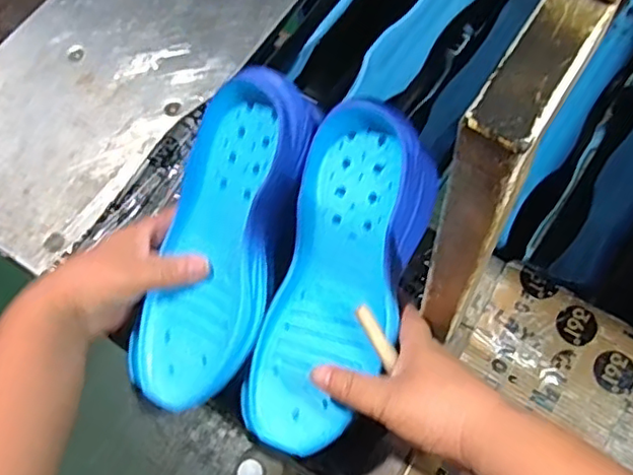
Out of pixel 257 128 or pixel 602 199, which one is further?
pixel 602 199

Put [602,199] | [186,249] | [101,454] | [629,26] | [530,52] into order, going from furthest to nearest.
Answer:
[101,454] → [629,26] → [602,199] → [186,249] → [530,52]

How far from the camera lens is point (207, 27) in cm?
66.0

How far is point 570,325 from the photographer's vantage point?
1.656 ft

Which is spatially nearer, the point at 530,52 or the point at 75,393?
the point at 530,52

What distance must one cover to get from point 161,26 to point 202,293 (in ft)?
1.136

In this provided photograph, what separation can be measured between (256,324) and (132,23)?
40.2cm

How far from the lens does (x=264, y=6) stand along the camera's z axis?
2.160 feet

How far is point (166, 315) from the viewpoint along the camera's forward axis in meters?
0.461

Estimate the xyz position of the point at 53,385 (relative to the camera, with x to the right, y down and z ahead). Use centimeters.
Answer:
(-17.7, 10.0, 42.3)

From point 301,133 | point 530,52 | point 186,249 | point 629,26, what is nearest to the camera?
point 530,52

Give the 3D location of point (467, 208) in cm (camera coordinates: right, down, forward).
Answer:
(6.3, -1.2, 25.6)

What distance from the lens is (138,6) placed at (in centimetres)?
67.4

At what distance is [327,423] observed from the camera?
1.356ft

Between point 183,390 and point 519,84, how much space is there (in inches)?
12.77

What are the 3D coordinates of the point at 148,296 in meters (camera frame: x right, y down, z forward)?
(-0.124, 0.044, 0.461)

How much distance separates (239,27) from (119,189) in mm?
214

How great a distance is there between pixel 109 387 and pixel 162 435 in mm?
136

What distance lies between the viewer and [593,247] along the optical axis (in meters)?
0.574

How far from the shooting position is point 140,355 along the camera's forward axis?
456 mm

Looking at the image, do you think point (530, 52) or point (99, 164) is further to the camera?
point (99, 164)

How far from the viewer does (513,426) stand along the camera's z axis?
0.313 metres

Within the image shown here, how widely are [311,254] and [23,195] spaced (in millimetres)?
323
